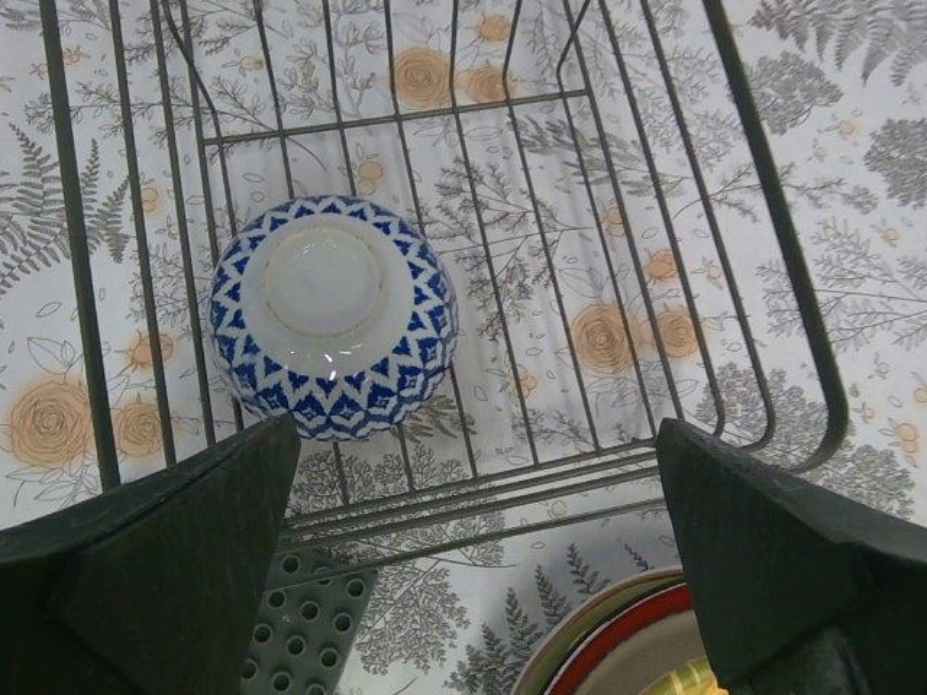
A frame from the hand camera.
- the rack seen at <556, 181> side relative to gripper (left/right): right
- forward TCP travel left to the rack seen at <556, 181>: 21.9 cm
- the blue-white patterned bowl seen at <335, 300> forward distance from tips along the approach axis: 9.1 cm
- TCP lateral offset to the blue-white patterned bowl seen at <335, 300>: left 5.5 cm
